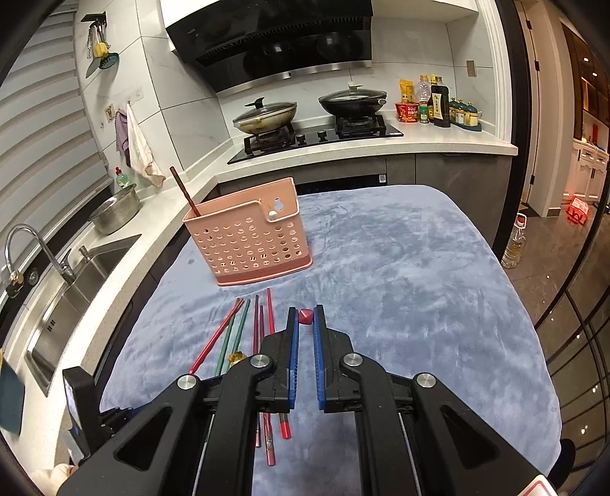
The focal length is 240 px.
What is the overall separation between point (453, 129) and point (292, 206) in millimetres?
1028

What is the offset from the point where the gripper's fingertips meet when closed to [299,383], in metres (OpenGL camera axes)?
(-0.010, -0.118, -0.129)

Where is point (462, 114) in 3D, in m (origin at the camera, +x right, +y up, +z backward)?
(0.809, 0.734, -0.857)

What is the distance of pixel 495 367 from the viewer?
0.193 metres

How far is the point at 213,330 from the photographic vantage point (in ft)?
1.132

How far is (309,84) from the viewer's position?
3.549 feet

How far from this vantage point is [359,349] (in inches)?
10.80

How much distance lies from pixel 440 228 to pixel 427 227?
0.028m

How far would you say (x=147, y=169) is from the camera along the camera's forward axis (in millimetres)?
792

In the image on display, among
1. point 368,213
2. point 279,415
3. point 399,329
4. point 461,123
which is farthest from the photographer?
point 461,123

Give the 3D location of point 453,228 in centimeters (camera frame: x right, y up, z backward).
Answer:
(29.1, 5.5, -39.9)

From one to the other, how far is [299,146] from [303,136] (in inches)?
2.49

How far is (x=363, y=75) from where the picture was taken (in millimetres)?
1017

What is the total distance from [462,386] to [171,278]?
58.4 centimetres

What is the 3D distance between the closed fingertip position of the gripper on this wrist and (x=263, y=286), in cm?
28.5

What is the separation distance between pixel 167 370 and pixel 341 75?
1465 mm

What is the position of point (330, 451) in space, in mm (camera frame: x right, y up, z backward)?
(25, -205, -184)

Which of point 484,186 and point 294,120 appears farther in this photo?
point 294,120

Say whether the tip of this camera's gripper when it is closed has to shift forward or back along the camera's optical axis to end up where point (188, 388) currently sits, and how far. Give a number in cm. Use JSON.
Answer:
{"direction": "back", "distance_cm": 7.4}

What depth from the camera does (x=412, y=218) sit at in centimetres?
45.1

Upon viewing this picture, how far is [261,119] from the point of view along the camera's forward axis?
89.9 cm

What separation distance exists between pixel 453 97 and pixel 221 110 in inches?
57.12

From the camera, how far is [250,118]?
0.904m

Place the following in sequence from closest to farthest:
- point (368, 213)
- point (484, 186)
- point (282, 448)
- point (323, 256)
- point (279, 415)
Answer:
point (282, 448) < point (279, 415) < point (323, 256) < point (368, 213) < point (484, 186)

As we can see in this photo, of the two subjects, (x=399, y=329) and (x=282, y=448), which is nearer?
(x=282, y=448)

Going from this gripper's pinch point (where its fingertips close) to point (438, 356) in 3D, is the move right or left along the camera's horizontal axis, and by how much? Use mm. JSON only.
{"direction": "right", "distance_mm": 159}

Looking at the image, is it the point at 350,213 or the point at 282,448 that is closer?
the point at 282,448
